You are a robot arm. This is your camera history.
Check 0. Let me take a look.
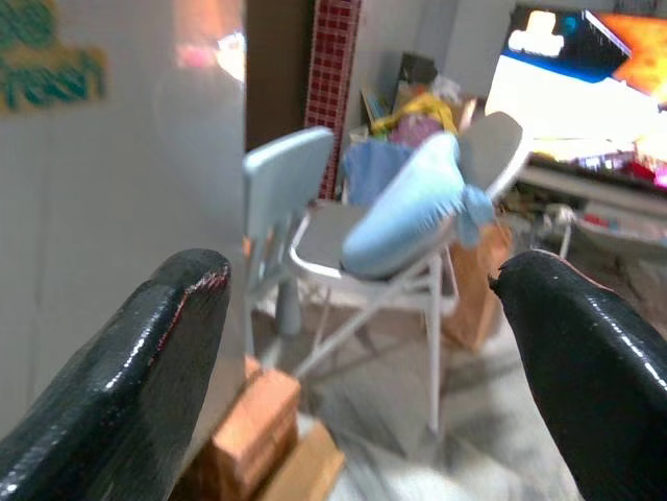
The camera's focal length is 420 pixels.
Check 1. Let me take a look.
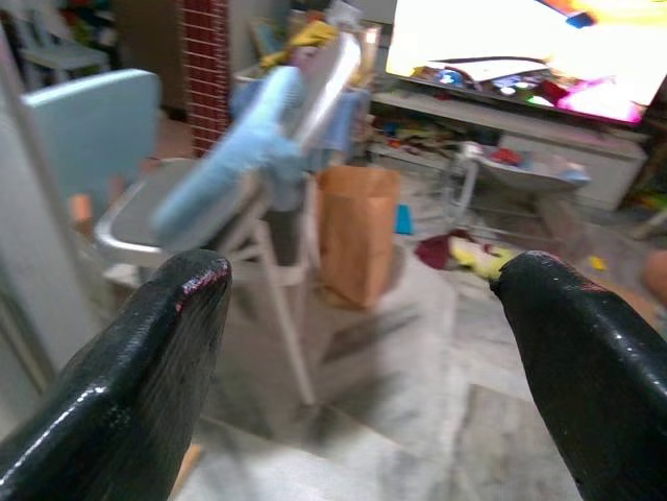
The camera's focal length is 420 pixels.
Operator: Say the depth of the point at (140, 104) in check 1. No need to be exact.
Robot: From the lens, the point at (140, 104) in check 1 is about 83 centimetres away.
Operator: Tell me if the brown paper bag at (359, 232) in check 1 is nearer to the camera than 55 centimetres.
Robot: Nope
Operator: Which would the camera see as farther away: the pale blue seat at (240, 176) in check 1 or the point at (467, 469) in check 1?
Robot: Measured from the camera, the farther of the pale blue seat at (240, 176) in check 1 and the point at (467, 469) in check 1 is the point at (467, 469) in check 1.
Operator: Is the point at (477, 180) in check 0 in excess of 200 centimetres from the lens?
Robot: Nope
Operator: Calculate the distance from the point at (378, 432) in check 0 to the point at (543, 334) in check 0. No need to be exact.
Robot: A straight line from the point at (378, 432) in check 0 to the point at (543, 334) in check 0 would be 101 centimetres long.
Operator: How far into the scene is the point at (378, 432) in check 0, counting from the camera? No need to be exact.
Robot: The point at (378, 432) in check 0 is at a depth of 100 centimetres.
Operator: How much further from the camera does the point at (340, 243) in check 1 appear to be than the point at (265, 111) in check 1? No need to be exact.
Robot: Depth-wise, the point at (340, 243) in check 1 exceeds the point at (265, 111) in check 1 by 44 centimetres.
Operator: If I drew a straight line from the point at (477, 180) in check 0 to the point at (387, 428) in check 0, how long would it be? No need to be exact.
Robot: The Euclidean distance from the point at (477, 180) in check 0 to the point at (387, 428) in check 0 measures 62 centimetres.
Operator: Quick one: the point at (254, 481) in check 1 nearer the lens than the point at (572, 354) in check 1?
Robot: Nope
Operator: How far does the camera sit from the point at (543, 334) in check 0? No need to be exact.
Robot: In camera coordinates, the point at (543, 334) in check 0 has a depth of 8 centimetres.
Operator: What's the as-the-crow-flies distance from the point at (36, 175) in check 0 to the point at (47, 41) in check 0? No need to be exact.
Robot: distance from the point at (36, 175) in check 0 to the point at (47, 41) in check 0 is roughly 10 centimetres
